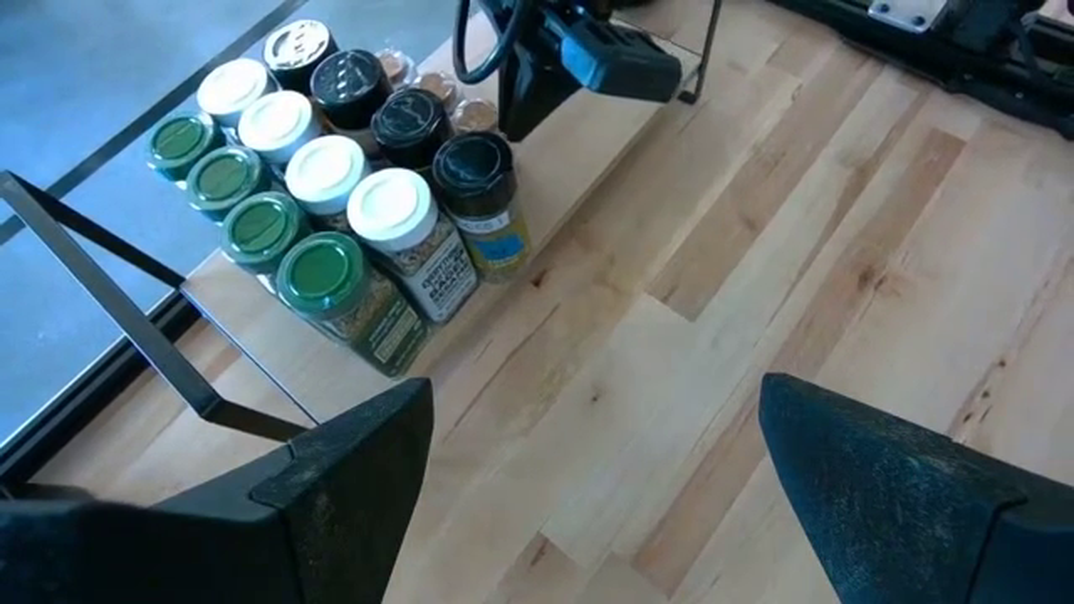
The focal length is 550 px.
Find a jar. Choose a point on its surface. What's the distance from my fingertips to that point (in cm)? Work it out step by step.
Where the fingertips would meet: at (591, 401), depth ≈ 11.0 cm
Jar: at (333, 287), depth ≈ 26.3 cm
Forward = object depth - fingertip depth = 26.3 - 11.0 = 15.3 cm
Right of the fingertips ≈ -11.1 cm
Down from the fingertips ≈ -2.8 cm
Distance = √(forward² + right² + down²) = √(15.3² + (-11.1)² + (-2.8)²) = 19.1 cm
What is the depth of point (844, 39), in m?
0.500
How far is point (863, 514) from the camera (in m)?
0.076
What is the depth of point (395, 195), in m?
0.281
